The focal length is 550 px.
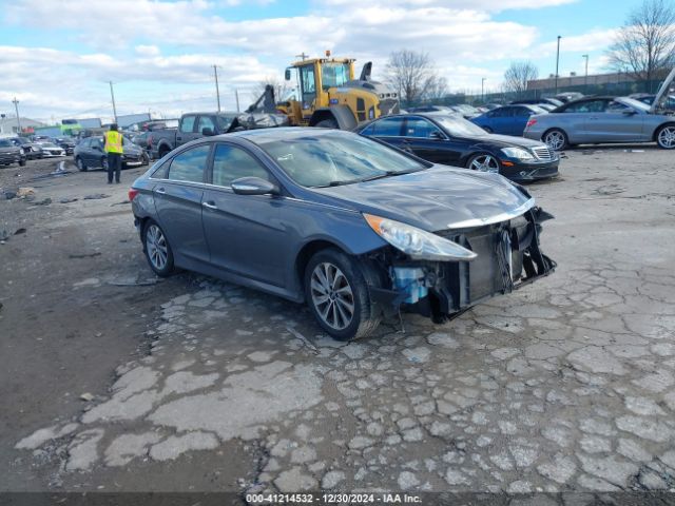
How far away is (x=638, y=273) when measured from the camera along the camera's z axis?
5246mm

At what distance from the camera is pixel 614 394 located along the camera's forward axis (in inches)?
127

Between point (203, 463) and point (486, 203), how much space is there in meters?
2.67

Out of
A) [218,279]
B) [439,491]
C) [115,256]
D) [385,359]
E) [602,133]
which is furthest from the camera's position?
[602,133]

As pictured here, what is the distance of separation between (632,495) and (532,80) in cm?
8049

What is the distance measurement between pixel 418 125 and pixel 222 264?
274 inches

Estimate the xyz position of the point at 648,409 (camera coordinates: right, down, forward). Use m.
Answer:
(1.72, 0.87, 3.06)

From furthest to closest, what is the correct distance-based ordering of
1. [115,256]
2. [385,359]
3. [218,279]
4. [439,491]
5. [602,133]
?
[602,133], [115,256], [218,279], [385,359], [439,491]

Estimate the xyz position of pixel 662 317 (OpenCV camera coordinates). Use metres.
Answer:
(2.48, 0.50, 4.23)

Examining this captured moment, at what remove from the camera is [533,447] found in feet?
9.25

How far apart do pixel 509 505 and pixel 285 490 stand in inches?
40.7

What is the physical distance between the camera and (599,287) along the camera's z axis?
16.3 feet

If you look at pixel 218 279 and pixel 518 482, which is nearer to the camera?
pixel 518 482

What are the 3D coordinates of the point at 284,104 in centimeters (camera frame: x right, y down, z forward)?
(-188, -523, 1953)

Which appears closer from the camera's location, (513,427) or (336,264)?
(513,427)

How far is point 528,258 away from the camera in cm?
466

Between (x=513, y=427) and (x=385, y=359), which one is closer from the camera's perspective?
(x=513, y=427)

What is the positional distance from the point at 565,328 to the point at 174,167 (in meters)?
4.23

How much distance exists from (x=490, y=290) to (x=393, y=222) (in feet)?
3.02

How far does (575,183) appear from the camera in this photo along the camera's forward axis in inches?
412

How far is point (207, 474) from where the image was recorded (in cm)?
281

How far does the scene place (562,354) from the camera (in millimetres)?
3740

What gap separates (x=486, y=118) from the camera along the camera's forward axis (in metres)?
20.7
